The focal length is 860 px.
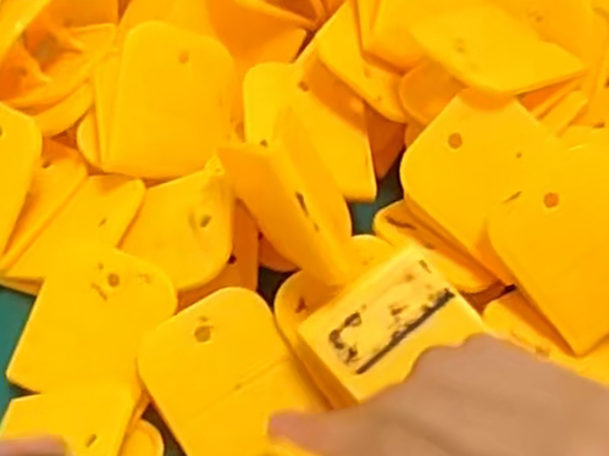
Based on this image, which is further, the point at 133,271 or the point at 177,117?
the point at 177,117

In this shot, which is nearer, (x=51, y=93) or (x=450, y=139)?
(x=450, y=139)

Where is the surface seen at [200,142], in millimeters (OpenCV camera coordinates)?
(-39, -32, 324)

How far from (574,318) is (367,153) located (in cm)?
9.7

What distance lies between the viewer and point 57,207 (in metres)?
0.321

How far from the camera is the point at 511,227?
27.2 centimetres

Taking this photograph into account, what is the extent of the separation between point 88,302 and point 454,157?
0.432 ft

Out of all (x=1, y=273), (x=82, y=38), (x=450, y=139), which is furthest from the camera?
(x=82, y=38)

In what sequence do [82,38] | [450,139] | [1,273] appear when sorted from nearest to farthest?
[450,139], [1,273], [82,38]

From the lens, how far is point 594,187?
27.5 centimetres

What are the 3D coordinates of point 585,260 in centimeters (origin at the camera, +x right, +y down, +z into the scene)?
(8.8, 1.0, 27.0)

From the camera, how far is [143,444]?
0.284m

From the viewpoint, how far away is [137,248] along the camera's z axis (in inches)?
11.59

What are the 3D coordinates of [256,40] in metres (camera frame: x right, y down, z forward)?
(-0.019, -0.073, 0.342)

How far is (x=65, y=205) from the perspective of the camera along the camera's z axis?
0.321 metres

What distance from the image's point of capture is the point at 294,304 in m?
0.284

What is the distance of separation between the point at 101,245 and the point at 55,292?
22mm

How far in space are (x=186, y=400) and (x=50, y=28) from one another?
17.2 cm

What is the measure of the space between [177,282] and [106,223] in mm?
39

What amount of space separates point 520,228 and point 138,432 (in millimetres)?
142

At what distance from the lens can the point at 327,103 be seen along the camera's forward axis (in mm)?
326

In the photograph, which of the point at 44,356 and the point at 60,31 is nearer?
the point at 44,356

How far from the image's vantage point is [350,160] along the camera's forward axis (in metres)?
0.316
